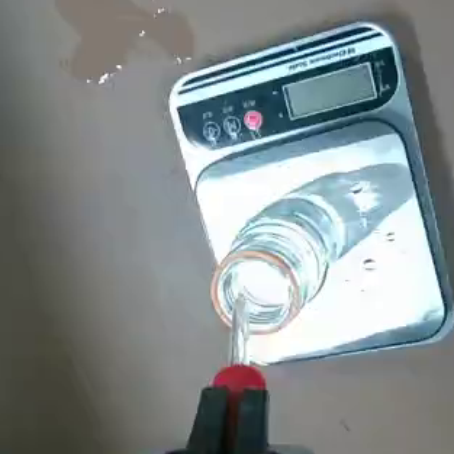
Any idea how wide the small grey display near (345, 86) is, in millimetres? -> 21
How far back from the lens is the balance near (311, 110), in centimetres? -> 34
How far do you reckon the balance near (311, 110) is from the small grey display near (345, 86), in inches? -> 1
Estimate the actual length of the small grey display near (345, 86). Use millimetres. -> 53
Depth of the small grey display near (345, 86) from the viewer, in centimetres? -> 34
